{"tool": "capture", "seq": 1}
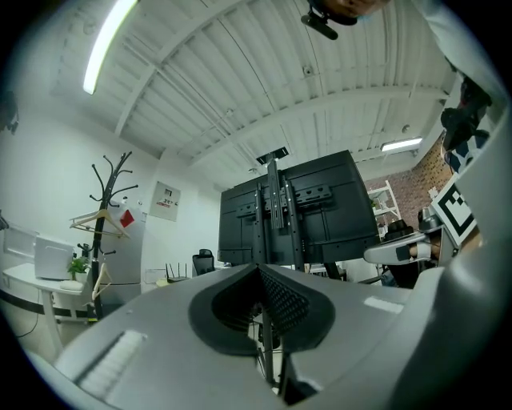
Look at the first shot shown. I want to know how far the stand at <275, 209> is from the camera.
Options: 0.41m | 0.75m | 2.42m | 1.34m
0.75m
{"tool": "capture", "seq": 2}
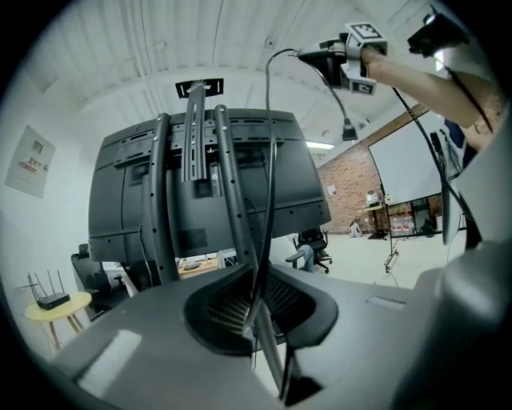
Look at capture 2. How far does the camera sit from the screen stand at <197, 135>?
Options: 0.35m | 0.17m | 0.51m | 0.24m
0.35m
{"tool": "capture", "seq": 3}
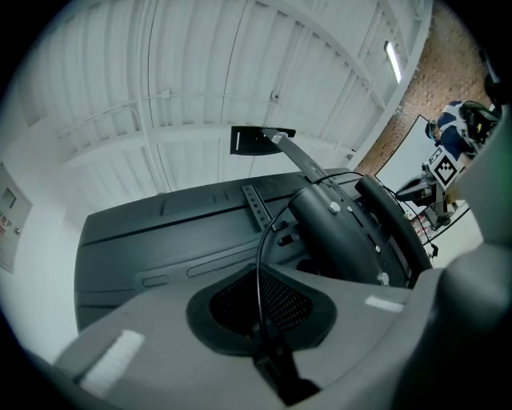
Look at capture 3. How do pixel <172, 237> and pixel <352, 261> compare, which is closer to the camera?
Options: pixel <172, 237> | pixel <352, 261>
pixel <352, 261>
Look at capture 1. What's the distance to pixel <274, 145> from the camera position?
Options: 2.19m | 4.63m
2.19m
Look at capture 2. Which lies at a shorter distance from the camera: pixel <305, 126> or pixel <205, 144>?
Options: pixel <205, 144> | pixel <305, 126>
pixel <205, 144>
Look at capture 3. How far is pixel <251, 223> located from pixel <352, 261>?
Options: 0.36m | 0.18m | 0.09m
0.18m
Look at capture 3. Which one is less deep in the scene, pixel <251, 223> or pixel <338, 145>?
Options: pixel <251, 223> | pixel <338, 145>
pixel <251, 223>
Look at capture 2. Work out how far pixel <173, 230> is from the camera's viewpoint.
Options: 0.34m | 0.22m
0.34m
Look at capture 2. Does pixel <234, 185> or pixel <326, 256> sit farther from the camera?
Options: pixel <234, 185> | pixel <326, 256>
pixel <326, 256>
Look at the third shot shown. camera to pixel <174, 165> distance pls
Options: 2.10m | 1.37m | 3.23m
1.37m
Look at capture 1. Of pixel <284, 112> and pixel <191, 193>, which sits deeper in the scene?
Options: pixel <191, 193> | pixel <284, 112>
pixel <191, 193>
